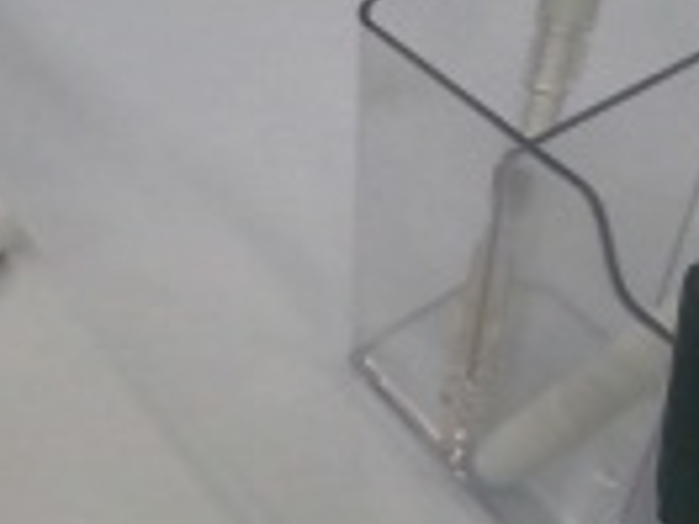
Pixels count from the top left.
Compared with pixel (595, 489), pixel (336, 39) is farther from the lens by 16 centimetres.
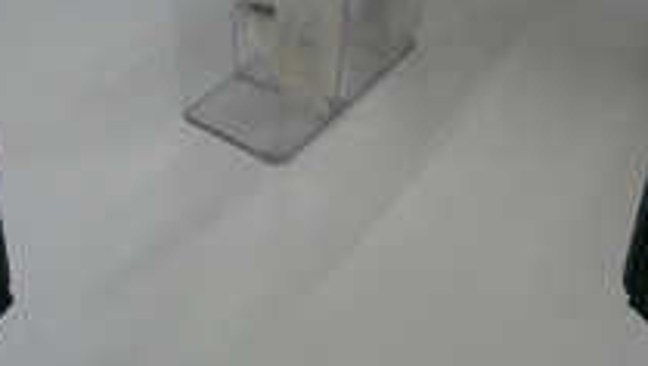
Compared with pixel (44, 355), pixel (463, 110) is farther from the lens by 11 centimetres.
